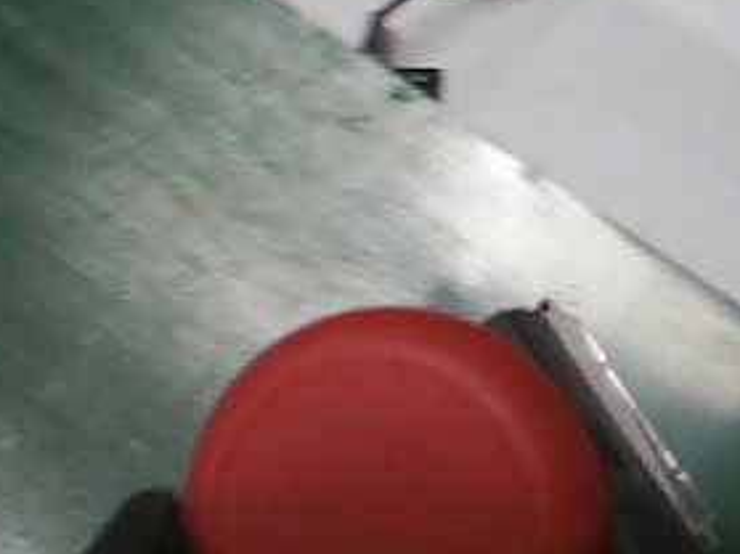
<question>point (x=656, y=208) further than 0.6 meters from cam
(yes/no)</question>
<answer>no</answer>
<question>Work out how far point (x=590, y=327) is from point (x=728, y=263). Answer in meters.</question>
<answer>~0.084 meters</answer>
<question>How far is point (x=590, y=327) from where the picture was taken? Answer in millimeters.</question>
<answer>288 millimeters, roughly.</answer>
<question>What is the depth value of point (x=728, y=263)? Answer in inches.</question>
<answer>About 14.0 inches from the camera.</answer>
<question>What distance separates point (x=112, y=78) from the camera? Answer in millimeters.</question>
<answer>About 324 millimeters.</answer>
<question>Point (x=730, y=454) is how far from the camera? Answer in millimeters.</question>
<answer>278 millimeters from the camera.</answer>
